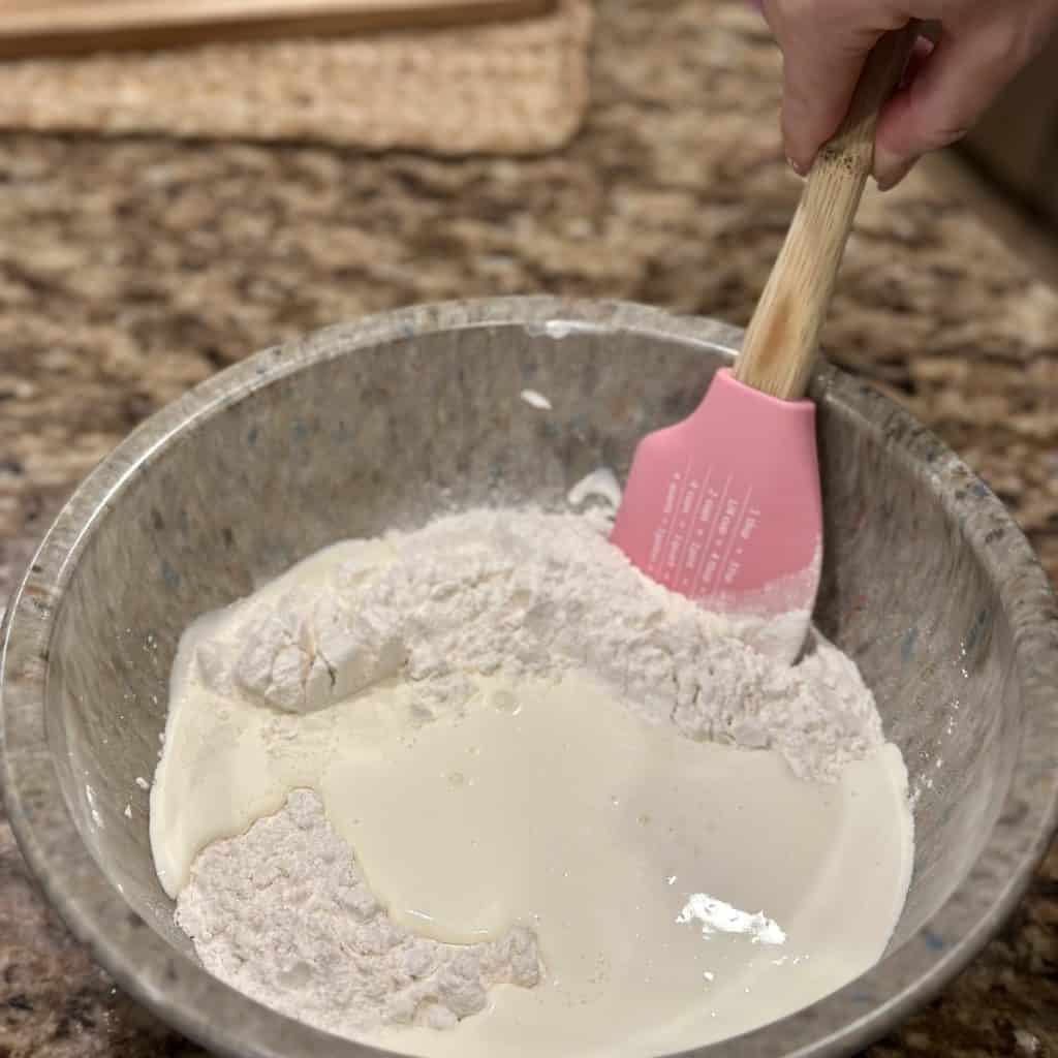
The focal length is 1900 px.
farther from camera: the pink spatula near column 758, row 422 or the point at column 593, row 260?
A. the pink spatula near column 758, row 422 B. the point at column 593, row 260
B

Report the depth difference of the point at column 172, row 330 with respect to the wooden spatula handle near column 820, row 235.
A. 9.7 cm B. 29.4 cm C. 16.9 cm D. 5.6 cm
C

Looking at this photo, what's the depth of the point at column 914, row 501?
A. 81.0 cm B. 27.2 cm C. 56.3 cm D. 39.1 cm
C

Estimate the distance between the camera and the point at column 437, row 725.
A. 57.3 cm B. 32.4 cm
A

